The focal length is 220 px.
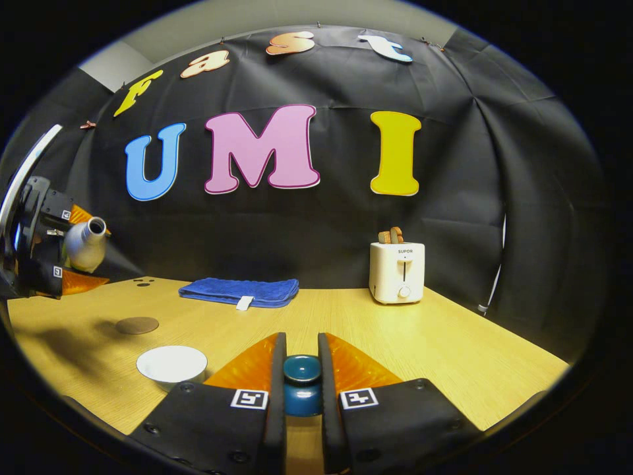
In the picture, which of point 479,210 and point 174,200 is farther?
point 174,200

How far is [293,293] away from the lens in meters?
0.64

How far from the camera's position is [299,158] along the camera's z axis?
2.084 feet

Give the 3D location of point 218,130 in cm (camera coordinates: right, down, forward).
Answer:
(-34.1, -44.3, 60.9)

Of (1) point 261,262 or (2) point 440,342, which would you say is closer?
(2) point 440,342

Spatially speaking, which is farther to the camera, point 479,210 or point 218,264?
point 218,264

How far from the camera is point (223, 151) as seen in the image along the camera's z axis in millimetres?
628

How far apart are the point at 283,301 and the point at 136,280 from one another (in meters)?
0.77

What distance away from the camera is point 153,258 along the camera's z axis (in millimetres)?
723

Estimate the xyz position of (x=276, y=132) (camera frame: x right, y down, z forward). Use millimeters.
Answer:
(-125, -395, 614)

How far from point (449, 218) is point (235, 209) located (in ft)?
2.40

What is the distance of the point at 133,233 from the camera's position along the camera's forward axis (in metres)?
0.69

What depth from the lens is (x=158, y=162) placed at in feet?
2.04

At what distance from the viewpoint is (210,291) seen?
580mm

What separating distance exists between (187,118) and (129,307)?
78.9cm

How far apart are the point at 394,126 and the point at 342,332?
2.268 ft

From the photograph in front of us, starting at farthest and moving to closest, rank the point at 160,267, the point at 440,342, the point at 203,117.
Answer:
the point at 160,267
the point at 203,117
the point at 440,342

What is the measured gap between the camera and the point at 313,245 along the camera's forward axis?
70.9 cm

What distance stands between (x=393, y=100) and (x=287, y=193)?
546 millimetres

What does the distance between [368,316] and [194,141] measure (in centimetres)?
86.0

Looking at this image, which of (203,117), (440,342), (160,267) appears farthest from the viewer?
(160,267)

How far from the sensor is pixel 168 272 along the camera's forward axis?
29.14 inches

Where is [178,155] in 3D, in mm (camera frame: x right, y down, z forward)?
(-521, -367, 627)
